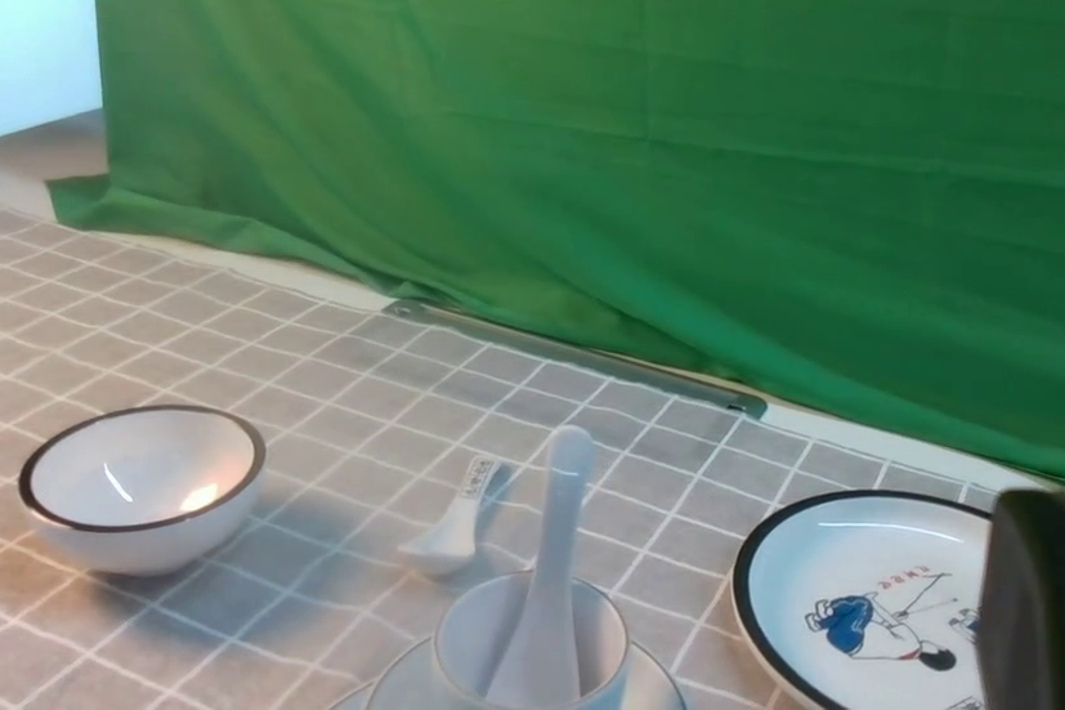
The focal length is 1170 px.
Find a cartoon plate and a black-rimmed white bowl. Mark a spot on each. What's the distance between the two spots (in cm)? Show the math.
Cartoon plate: pixel (864, 559), depth ≈ 62.7 cm
Black-rimmed white bowl: pixel (143, 479), depth ≈ 61.1 cm
Offset across the image ≈ 38.1 cm
Depth offset = 62.7 - 61.1 = 1.6 cm
Distance = √(offset across the image² + depth offset²) = √(38.1² + 1.6²) = 38.1 cm
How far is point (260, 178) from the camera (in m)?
0.932
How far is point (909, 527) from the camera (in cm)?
65.0
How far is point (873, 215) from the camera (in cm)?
73.0
